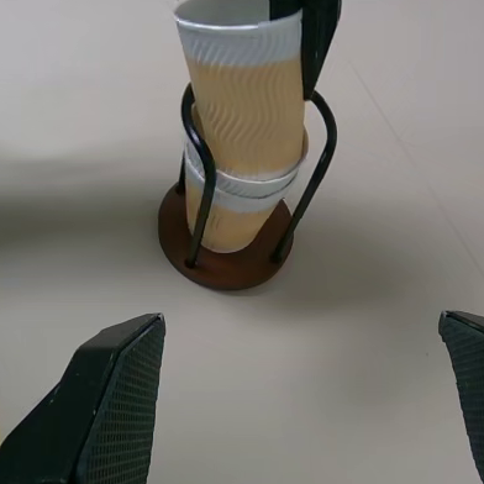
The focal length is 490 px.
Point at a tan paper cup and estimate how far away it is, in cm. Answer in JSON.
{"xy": [242, 54], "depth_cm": 22.1}
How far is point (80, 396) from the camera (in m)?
0.067
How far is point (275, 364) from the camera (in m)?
0.345
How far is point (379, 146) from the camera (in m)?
0.456
